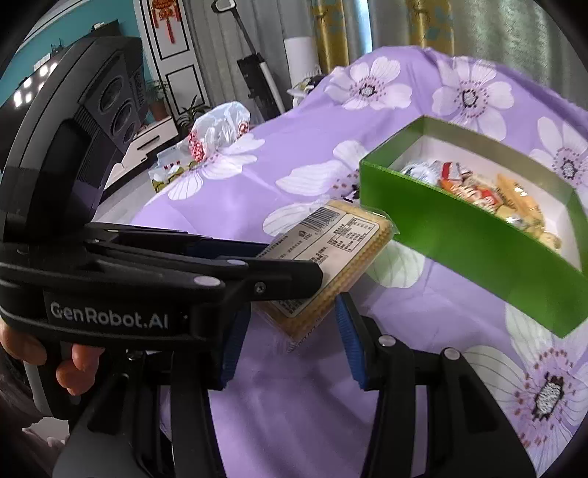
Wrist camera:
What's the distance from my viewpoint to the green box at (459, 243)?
Approximately 14 centimeters.
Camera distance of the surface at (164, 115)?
Approximately 162 centimeters.
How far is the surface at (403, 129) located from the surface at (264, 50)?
Approximately 149 centimeters.
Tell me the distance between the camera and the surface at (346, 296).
Approximately 11 centimeters.
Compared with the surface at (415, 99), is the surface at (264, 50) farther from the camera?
Yes.
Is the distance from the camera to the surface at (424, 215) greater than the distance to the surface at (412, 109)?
No.
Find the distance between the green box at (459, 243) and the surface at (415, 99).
Approximately 51 centimeters.
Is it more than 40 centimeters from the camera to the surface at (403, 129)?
No.
